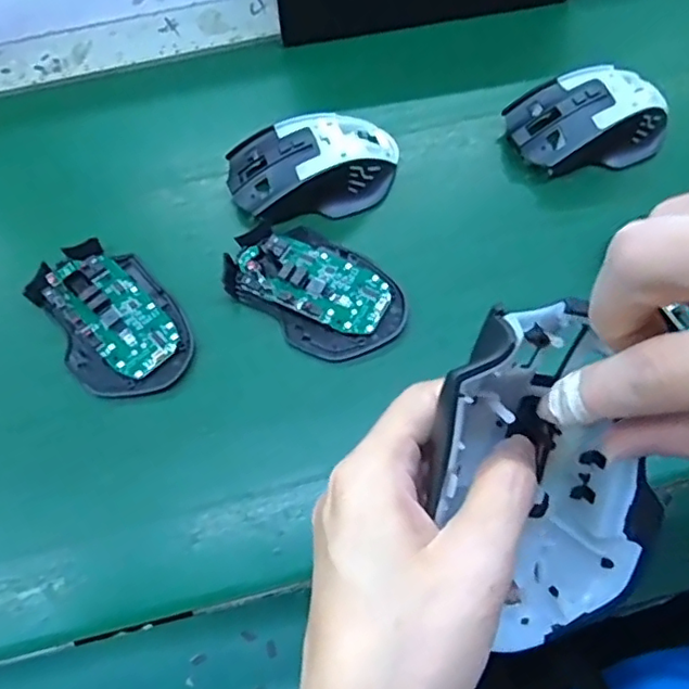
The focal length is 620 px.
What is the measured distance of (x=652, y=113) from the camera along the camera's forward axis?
1.393 feet

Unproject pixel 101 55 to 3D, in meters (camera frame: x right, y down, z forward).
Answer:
(-0.189, -0.223, 0.498)

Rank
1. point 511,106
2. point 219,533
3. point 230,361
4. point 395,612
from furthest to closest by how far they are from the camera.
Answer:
point 511,106 → point 230,361 → point 219,533 → point 395,612

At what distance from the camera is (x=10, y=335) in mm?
387

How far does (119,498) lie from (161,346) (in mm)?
92

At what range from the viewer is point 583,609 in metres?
0.204

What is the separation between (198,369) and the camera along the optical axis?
37.5 centimetres

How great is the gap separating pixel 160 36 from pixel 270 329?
0.279 metres

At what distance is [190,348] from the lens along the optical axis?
38.0 cm

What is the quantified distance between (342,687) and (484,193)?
348 mm

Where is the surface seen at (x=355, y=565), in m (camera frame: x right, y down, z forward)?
(0.003, 0.063, 0.174)

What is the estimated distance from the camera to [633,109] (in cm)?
41.4

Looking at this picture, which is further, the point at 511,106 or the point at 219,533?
the point at 511,106

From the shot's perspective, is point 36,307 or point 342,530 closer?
point 342,530

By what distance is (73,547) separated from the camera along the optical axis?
34.0 centimetres

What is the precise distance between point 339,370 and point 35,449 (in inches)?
7.33

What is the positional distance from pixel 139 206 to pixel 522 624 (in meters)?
0.354

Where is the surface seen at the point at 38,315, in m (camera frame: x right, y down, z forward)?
(-0.191, -0.018, 0.390)

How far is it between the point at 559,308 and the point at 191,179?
32.4cm

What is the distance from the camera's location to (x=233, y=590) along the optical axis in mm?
326

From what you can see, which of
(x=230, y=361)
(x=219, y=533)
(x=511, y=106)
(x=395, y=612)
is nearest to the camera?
(x=395, y=612)

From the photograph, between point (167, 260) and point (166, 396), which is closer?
point (166, 396)

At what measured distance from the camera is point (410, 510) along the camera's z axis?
0.597 ft
